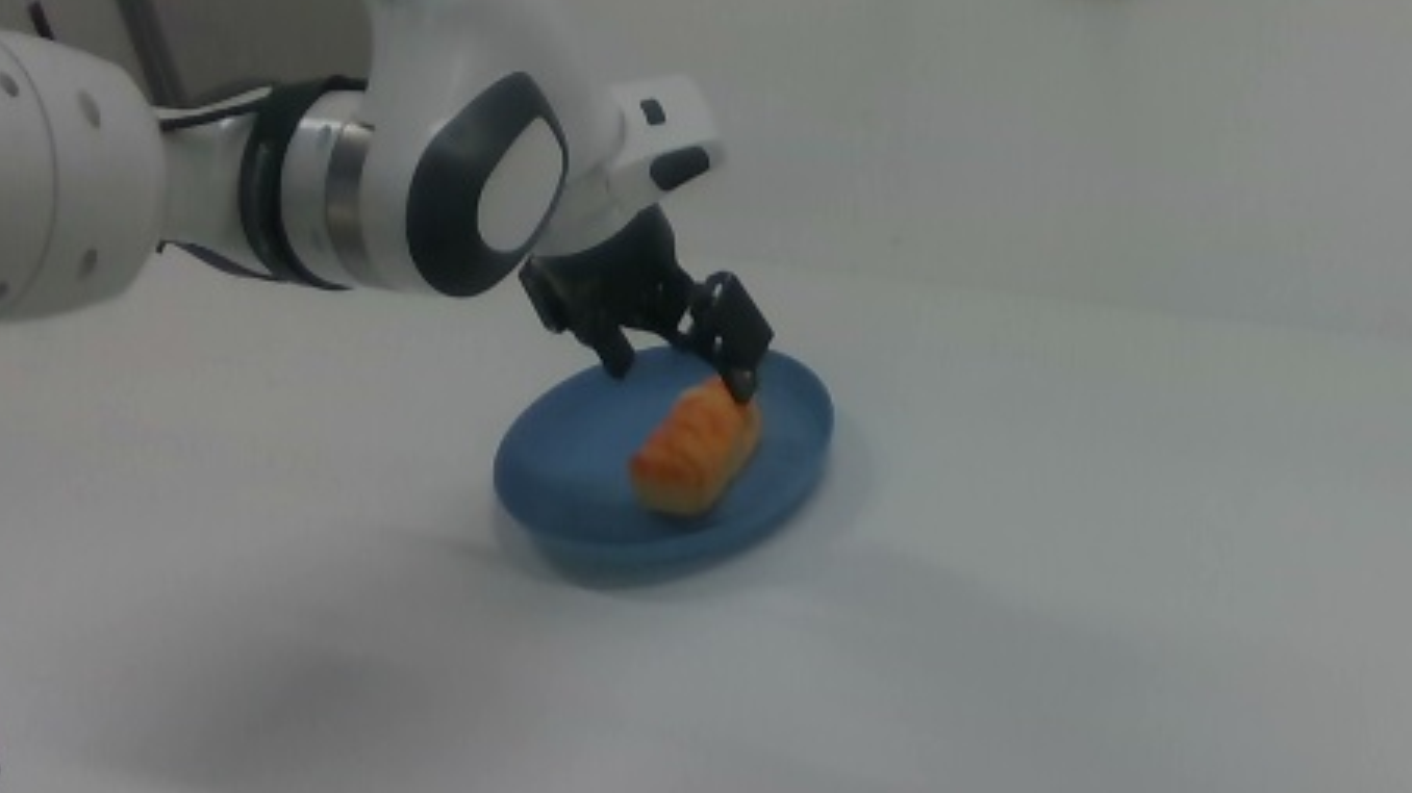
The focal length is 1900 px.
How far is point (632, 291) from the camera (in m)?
1.050
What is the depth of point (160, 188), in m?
0.707
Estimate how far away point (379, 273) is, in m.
0.891
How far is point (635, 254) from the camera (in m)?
1.037
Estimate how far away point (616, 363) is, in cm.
117.4
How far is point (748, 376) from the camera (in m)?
1.122
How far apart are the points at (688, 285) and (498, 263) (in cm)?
18.5
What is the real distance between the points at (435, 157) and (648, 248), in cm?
19.2
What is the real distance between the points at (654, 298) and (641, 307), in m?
0.014
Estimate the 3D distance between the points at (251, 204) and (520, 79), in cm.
14.0
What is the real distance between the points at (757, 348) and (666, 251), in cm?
8.0
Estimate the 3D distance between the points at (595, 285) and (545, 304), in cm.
10.2
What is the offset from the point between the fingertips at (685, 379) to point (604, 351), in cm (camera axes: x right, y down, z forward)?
-4.9, -1.7, -0.6
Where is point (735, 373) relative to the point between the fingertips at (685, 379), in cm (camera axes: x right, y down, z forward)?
3.5, -0.4, -4.9
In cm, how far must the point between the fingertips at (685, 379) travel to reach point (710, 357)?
6.9
